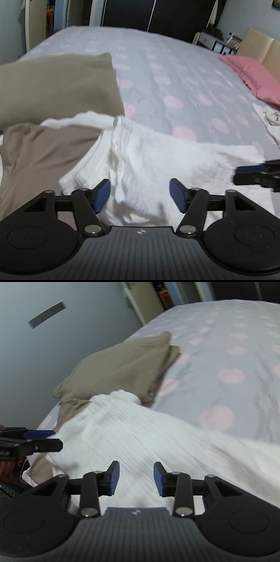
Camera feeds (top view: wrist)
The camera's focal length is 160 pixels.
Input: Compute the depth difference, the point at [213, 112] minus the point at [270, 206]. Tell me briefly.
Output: It's 272 mm farther away.
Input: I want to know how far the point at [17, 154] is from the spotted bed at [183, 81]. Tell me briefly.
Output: Approximately 667 mm.
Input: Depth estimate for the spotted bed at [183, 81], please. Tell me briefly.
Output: It's roughly 670 mm from the lens.
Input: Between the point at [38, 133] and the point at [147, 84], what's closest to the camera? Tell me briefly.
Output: Going with the point at [38, 133].
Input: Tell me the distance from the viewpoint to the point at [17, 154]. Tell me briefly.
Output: The point at [17, 154] sits about 209 mm away.
